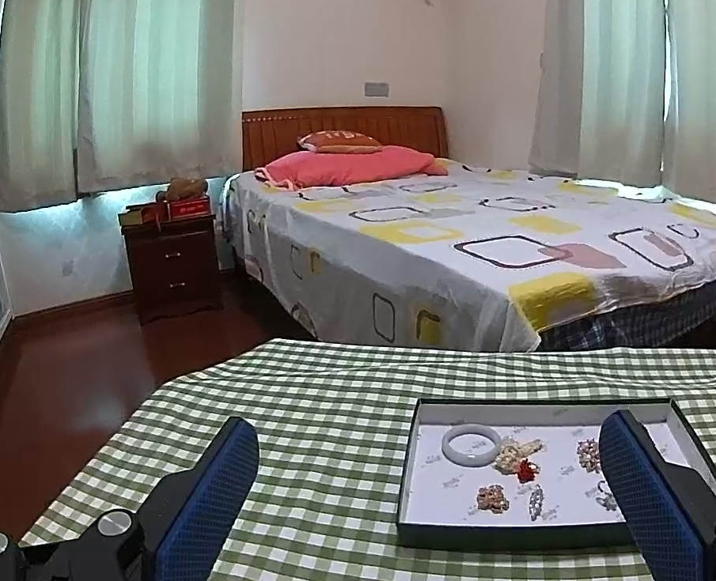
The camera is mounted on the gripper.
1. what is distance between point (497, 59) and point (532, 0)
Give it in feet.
1.5 ft
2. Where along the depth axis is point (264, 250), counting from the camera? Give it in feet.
6.5 ft
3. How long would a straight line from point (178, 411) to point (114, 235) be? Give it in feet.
6.8 ft
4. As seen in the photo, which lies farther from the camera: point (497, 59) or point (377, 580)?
point (497, 59)
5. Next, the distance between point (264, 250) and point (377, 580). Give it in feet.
5.6 ft
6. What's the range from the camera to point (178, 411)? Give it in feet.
2.1 ft
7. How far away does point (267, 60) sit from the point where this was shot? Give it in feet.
8.3 ft
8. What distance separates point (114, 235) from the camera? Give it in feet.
7.7 ft
